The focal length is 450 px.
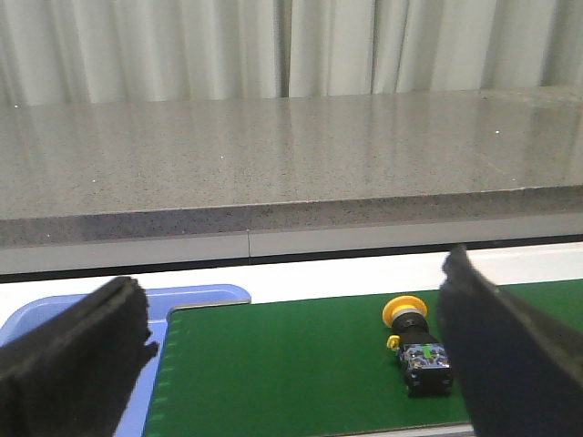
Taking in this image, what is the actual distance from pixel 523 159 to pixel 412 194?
243mm

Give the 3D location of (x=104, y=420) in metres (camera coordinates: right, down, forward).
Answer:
(-0.037, 0.044, 0.090)

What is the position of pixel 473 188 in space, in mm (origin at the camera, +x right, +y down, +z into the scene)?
(245, -15, 612)

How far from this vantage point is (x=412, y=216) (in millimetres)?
611

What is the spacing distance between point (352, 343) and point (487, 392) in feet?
1.036

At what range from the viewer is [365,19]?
3.515 feet

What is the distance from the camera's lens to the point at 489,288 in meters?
0.096

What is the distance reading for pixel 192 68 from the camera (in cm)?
109.4

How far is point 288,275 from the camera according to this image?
59.4 cm

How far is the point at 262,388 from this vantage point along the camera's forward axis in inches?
14.01

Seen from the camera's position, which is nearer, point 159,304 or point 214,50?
point 159,304

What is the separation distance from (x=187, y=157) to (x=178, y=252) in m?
0.202

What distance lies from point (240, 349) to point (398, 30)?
0.943m

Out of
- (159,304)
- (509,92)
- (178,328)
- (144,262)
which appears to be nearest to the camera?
(178,328)

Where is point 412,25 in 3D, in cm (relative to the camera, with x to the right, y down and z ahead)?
(29.1, -42.2, 109.5)

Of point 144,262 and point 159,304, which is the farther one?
point 144,262

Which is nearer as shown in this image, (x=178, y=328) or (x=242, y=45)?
(x=178, y=328)

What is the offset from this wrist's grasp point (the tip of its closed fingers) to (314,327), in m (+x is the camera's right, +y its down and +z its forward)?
(0.021, 0.084, 0.297)

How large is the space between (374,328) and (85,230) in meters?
0.389

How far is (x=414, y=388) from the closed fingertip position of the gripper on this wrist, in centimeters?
26.5

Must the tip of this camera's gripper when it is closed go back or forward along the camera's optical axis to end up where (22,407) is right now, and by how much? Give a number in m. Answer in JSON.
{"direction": "back", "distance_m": 0.058}

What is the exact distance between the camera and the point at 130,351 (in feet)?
0.331

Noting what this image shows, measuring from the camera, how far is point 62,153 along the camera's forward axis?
78.4cm

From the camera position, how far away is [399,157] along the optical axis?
72.5 centimetres

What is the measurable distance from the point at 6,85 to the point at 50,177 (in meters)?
0.564

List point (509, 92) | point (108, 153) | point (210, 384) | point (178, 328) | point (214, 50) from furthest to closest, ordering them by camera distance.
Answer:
point (509, 92) → point (214, 50) → point (108, 153) → point (178, 328) → point (210, 384)

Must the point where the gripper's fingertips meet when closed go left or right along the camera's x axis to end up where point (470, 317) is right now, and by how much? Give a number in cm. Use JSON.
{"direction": "right", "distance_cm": 3.9}
